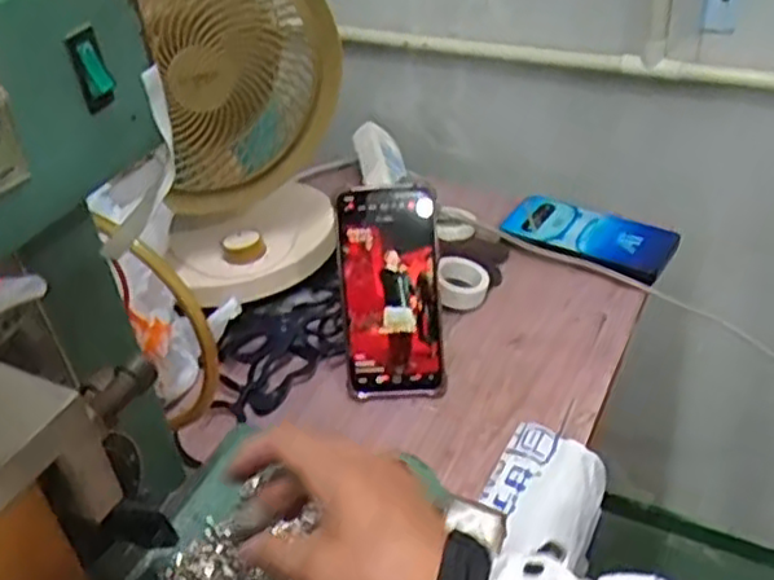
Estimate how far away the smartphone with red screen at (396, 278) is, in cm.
63.1
